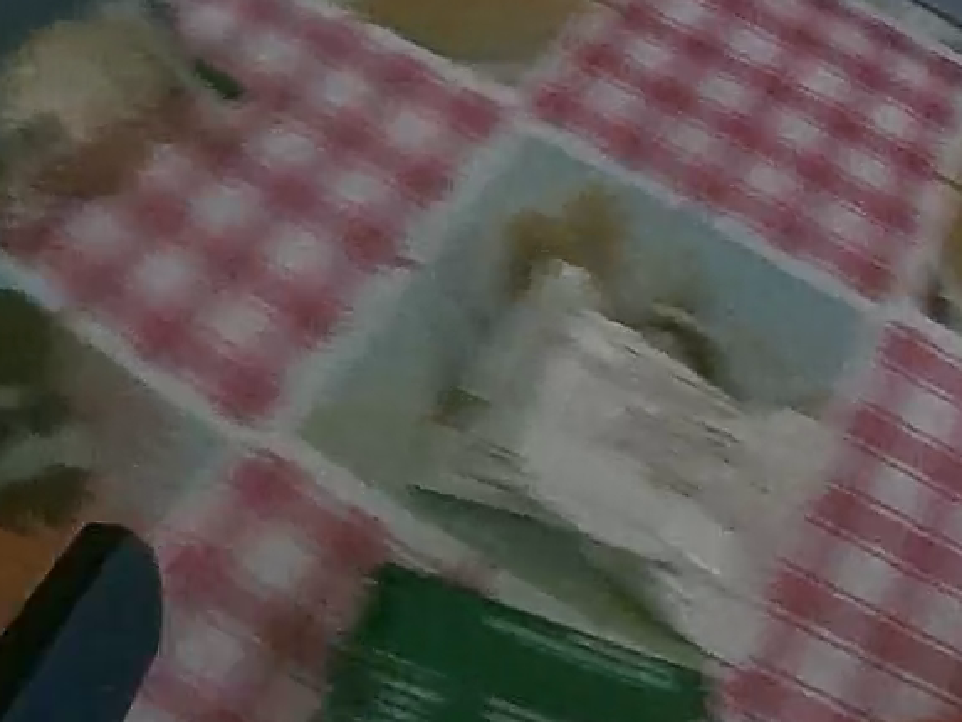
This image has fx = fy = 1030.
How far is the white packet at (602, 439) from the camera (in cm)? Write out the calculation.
Actual size ≈ 8.2 cm
Edges: (471, 362), (765, 536)
Size in pixels = √((765 − 471)² + (536 − 362)²) = 342 px
Distance = focal length × actual size ÷ size in pixels = 1030 × 8.2 ÷ 342 = 24.7 cm
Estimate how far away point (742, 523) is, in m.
0.234
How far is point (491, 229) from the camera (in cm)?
28.3
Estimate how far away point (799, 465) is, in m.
0.249
